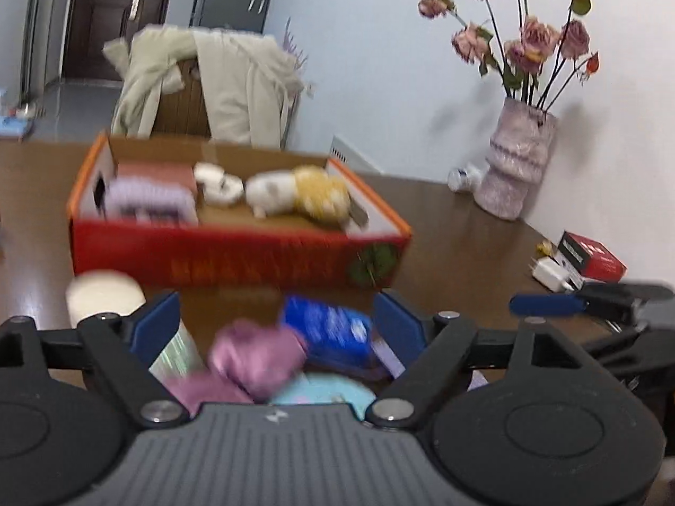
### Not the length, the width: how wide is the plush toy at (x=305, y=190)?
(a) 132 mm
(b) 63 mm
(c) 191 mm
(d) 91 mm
(b)

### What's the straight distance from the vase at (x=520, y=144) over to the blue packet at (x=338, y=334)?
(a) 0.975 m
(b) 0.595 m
(b)

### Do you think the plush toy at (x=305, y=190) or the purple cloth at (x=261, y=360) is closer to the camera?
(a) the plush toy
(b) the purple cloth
(b)

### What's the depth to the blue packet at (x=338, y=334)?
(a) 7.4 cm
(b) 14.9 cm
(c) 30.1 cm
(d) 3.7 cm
(c)

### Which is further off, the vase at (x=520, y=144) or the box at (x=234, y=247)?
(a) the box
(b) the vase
(b)

